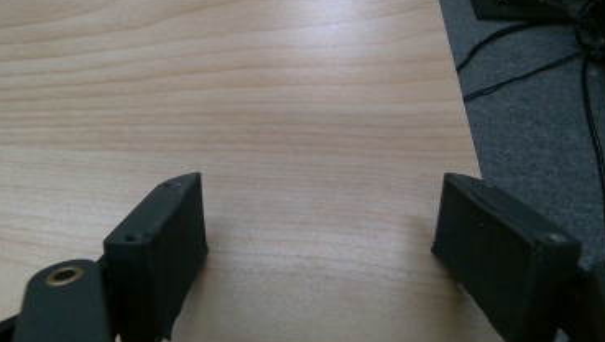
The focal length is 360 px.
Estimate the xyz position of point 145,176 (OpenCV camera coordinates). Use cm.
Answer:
(-5.2, 0.2, 11.6)

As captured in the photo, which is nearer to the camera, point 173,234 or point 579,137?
point 173,234

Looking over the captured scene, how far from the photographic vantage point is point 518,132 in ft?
3.21

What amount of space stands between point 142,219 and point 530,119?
1155 millimetres

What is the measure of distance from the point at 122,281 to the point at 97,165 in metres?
0.07

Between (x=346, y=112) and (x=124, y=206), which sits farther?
(x=346, y=112)

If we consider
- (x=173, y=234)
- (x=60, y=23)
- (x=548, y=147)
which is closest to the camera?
(x=173, y=234)

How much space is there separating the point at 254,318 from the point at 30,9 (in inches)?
6.67

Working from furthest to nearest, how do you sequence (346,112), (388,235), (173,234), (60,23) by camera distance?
(60,23)
(346,112)
(388,235)
(173,234)

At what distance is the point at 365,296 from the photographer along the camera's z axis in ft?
0.32

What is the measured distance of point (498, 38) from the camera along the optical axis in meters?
1.17

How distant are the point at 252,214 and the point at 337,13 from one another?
101 mm

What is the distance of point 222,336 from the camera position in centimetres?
9.3

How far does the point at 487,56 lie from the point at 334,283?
48.54 inches

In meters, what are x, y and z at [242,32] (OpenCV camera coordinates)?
(-0.026, -0.059, 0.152)

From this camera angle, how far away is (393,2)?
0.536 feet

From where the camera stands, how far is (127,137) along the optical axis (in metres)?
0.12

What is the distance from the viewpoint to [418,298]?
9.9 cm

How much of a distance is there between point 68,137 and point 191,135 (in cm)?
4.4

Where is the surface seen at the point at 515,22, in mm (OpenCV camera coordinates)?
(707, -495, 1208)

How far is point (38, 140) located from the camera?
0.12 metres

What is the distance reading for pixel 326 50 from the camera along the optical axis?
0.15 m

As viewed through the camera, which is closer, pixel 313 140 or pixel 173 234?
pixel 173 234
